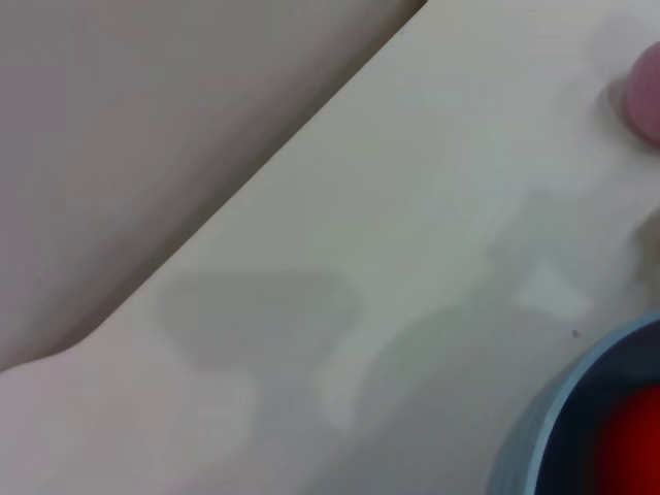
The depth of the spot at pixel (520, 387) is 12.5 inches.
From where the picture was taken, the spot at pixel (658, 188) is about 14.0 inches away.
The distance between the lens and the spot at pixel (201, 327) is 13.6 inches.
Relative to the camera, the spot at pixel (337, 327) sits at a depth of 13.3 inches.
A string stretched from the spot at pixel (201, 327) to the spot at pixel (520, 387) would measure 6.7 inches.
